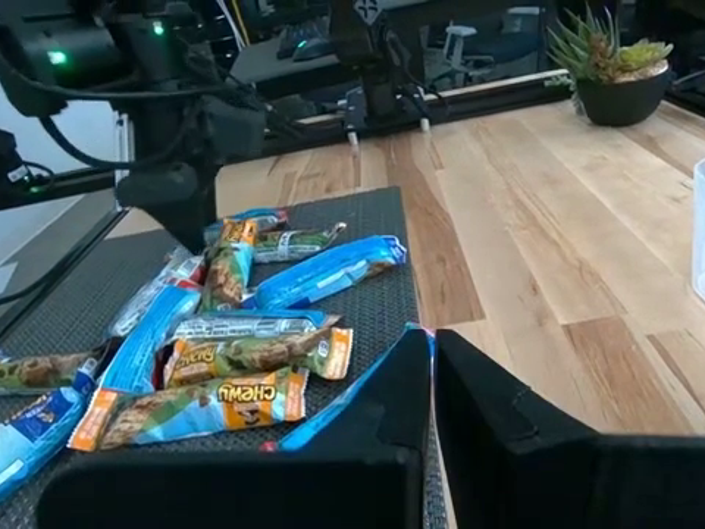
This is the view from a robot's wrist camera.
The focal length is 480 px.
depth at point (685, 396) = 9.2 inches.
point-to-point distance point (522, 118)–point (206, 272) = 18.7 inches.
foreground pick, point (522, 118) vs point (162, 404) = Point (162, 404).
